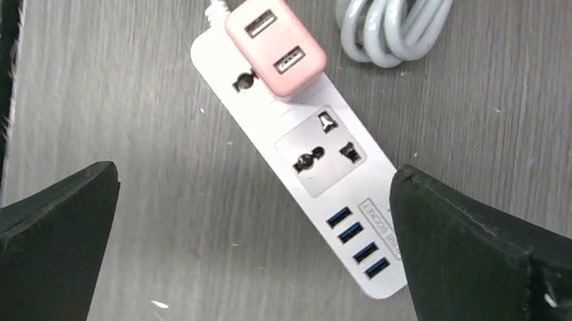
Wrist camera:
**Ignoring left-right and up-down, how far ahead of the fingers along the gripper's pointing direction is the white power strip seen at (317, 147)? [m] Answer in a sentence.**
The remaining forward travel before the fingers are even with the white power strip seen at (317, 147) is 0.055 metres.

**Lateral offset, tool tip to the white power strip seen at (317, 147)? [m] Answer in a sentence.**
In the left-right direction, the white power strip seen at (317, 147) is displaced from the claw by 0.032 metres right.

**How far away is the plug seen at (279, 47) from the hand's fingertips? [m] Answer in a sentence.**
The straight-line distance between the gripper tips and the plug seen at (279, 47) is 0.057 metres.

